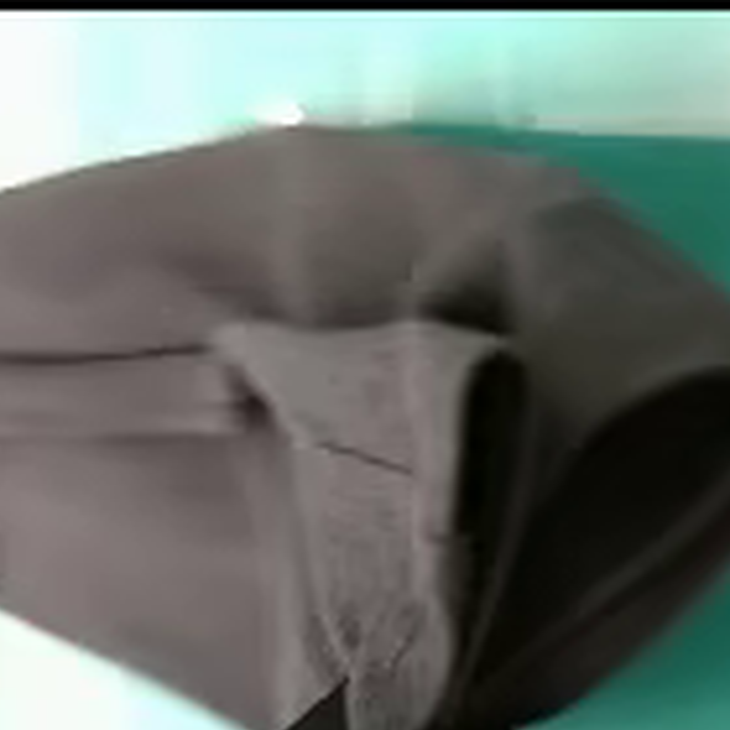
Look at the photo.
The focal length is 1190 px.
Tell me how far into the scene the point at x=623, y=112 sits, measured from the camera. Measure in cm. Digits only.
25.5
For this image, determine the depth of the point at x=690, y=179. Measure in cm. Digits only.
24.5
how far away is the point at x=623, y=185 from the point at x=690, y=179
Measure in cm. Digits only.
1.6
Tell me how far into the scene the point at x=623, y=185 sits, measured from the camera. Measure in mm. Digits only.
257
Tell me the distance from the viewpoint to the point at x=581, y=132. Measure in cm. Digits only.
26.2
